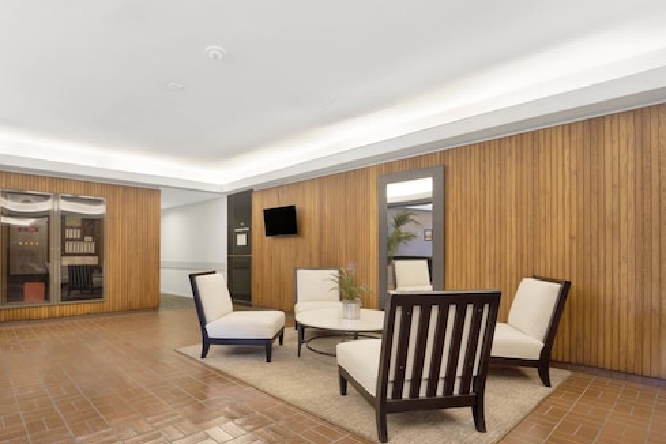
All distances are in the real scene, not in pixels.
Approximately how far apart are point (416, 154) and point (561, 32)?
2.30 metres

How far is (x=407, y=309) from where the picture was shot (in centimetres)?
233

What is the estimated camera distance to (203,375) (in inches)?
135

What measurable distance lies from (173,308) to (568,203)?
6.90 m

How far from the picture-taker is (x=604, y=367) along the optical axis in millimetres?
3895

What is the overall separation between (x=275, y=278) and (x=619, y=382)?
534 cm

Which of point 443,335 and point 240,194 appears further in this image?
point 240,194

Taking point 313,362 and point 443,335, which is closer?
point 443,335

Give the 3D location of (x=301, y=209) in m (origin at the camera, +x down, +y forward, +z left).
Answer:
(-0.23, 7.02, 0.62)

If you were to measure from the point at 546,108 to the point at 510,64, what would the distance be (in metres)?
0.59

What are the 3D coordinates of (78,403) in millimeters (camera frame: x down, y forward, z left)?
(1415, 2671, 1985)

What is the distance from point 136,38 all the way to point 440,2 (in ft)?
7.68

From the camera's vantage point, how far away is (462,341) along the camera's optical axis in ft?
8.21

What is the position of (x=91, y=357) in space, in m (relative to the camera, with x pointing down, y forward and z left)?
(1.52, 3.88, 2.70)

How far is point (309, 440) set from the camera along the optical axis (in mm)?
2316

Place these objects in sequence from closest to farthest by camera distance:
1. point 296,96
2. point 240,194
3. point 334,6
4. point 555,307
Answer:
point 334,6
point 555,307
point 296,96
point 240,194

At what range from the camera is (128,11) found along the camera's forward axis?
105 inches

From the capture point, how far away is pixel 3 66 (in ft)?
10.6

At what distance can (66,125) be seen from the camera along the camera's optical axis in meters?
4.87

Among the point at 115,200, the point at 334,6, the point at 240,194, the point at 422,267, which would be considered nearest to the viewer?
the point at 334,6

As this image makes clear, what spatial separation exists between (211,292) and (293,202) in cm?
324

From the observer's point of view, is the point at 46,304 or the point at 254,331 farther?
the point at 46,304

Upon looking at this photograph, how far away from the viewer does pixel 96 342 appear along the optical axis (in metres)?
4.54
